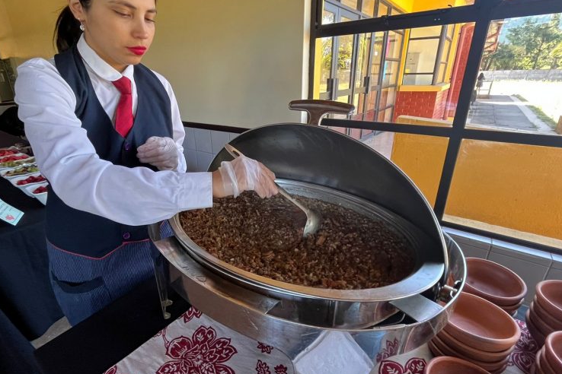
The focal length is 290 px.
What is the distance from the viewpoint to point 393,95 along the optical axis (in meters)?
2.40

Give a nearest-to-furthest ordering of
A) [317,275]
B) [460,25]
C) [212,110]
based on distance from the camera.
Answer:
[317,275] < [460,25] < [212,110]

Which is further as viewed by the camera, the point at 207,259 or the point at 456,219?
the point at 456,219

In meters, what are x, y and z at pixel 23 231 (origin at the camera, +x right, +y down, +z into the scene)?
(-1.28, 0.22, 1.35)

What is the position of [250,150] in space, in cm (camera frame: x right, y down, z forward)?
(-11, -13, 103)

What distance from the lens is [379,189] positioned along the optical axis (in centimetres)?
84

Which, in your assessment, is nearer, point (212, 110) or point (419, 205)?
point (419, 205)

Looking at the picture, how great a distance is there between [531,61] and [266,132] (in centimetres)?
139

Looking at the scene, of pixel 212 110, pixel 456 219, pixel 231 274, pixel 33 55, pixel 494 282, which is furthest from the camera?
pixel 33 55

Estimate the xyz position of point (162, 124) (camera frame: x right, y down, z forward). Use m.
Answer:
(-0.43, -0.23, 1.02)

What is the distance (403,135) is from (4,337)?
232 centimetres

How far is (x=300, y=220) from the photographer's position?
2.95 feet

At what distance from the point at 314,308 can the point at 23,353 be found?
1.55 meters

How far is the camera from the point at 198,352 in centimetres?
67

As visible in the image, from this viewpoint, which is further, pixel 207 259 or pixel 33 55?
pixel 33 55

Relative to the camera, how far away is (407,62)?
208 cm

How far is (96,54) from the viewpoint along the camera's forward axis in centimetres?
79

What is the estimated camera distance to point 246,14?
1.94 m

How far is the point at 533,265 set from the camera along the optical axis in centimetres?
150

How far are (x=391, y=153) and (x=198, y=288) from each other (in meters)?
1.75

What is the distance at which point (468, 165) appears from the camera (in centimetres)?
164

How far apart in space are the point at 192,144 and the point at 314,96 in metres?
1.26

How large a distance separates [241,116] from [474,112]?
147cm
